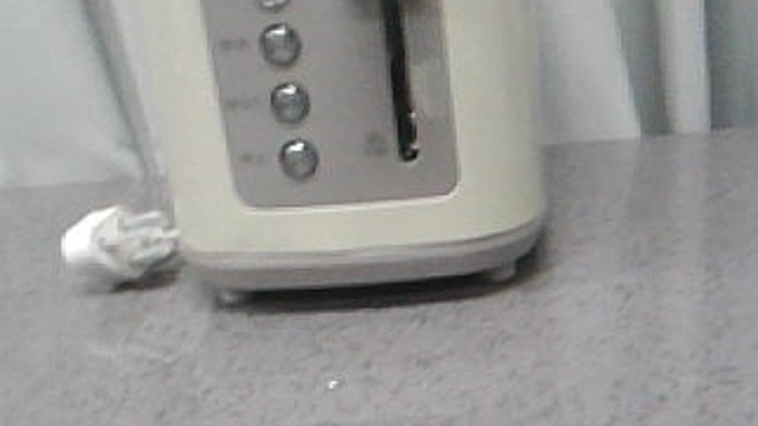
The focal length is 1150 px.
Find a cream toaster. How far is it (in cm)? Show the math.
Position in the image: (321, 57)
Edge pixels: (144, 67), (531, 32)
Apparent size = sqrt((531 - 144)**2 + (67 - 32)**2) = 389 px
Physical size ~ 14.1 cm
Depth = focal length * physical size / apparent size = 1150 * 14.1 / 389 = 41.7 cm
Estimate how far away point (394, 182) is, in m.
0.42
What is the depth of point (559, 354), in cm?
39.9
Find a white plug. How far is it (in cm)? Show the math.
Position in the image: (123, 245)
Edge pixels: (110, 205), (129, 288)
Apparent size = sqrt((129 - 110)**2 + (288 - 205)**2) = 85 px
Physical size ~ 3.5 cm
Depth = focal length * physical size / apparent size = 1150 * 3.5 / 85 = 47.4 cm
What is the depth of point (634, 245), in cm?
49.7
